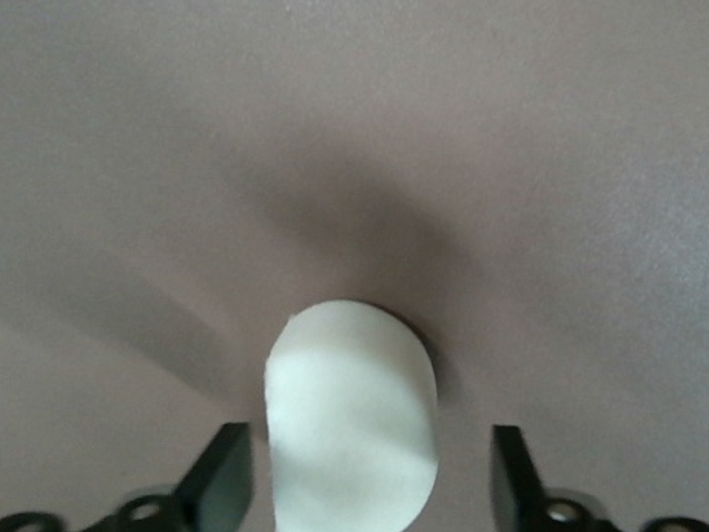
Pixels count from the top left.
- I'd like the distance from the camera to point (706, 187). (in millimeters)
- 152 millimeters
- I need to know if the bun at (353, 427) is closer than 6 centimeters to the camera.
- no
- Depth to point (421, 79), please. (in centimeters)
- 15.2 centimeters
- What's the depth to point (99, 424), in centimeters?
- 19.6 centimeters
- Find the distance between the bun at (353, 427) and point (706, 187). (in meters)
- 0.112 meters
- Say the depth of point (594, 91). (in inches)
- 5.8 inches
